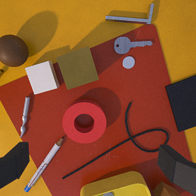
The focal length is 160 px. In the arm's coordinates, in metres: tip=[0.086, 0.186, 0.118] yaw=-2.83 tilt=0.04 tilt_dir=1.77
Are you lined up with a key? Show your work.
Key: pixel (127, 45)
Going straight down, the gripper lands at: (90, 108)
Gap right in the picture ≈ 0.051 m
Gap up in the picture ≈ 0.091 m
Picture right, in the arm's axes = (cos(yaw), sin(yaw)) = (cos(-2.83), sin(-2.83)) = (-0.952, -0.307)
Picture up, in the arm's axes = (-sin(yaw), cos(yaw)) = (0.307, -0.952)
Move = gap right × picture right + gap up × picture up = 0.051 × (-0.952, -0.307) + 0.091 × (0.307, -0.952) = (-0.021, -0.102) m
Goal = tip + move = (0.086, 0.186) + (-0.021, -0.102) = (0.065, 0.084) m
Length of the move = √((-0.021)² + (-0.102)²) = 0.104 m
Lined up (within 0.02 m)? 0.104 ≥ 0.02, so no
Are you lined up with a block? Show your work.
Block: pixel (77, 68)
Going straight down, the gripper lands at: (90, 108)
Gap right in the picture ≈ -0.018 m
Gap up in the picture ≈ 0.059 m
Picture right, in the arm's axes = (cos(yaw), sin(yaw)) = (cos(-2.83), sin(-2.83)) = (-0.952, -0.307)
Picture up, in the arm's axes = (-sin(yaw), cos(yaw)) = (0.307, -0.952)
Move = gap right × picture right + gap up × picture up = -0.018 × (-0.952, -0.307) + 0.059 × (0.307, -0.952) = (0.035, -0.051) m
Goal = tip + move = (0.086, 0.186) + (0.035, -0.051) = (0.121, 0.135) m
Length of the move = √(0.035² + (-0.051)²) = 0.062 m
Lined up (within 0.02 m)? 0.062 ≥ 0.02, so no
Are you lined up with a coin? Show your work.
Coin: pixel (128, 62)
Going straight down, the gripper lands at: (90, 108)
Gap right in the picture ≈ 0.056 m
Gap up in the picture ≈ 0.066 m
Picture right, in the arm's axes = (cos(yaw), sin(yaw)) = (cos(-2.83), sin(-2.83)) = (-0.952, -0.307)
Picture up, in the arm's axes = (-sin(yaw), cos(yaw)) = (0.307, -0.952)
Move = gap right × picture right + gap up × picture up = 0.056 × (-0.952, -0.307) + 0.066 × (0.307, -0.952) = (-0.033, -0.080) m
Goal = tip + move = (0.086, 0.186) + (-0.033, -0.080) = (0.053, 0.106) m
Length of the move = √((-0.033)² + (-0.080)²) = 0.087 m
Lined up (within 0.02 m)? 0.087 ≥ 0.02, so no
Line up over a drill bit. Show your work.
Drill bit: pixel (25, 114)
Going straight down, the gripper lands at: (90, 108)
Gap right in the picture ≈ -0.104 m
Gap up in the picture ≈ -0.017 m
Picture right, in the arm's axes = (cos(yaw), sin(yaw)) = (cos(-2.83), sin(-2.83)) = (-0.952, -0.307)
Picture up, in the arm's axes = (-sin(yaw), cos(yaw)) = (0.307, -0.952)
Move = gap right × picture right + gap up × picture up = -0.104 × (-0.952, -0.307) + (-0.017) × (0.307, -0.952) = (0.094, 0.048) m
Goal = tip + move = (0.086, 0.186) + (0.094, 0.048) = (0.180, 0.234) m
Length of the move = √(0.094² + 0.048²) = 0.106 m
Already lined up (within 0.02 m)? 0.106 ≥ 0.02, so no
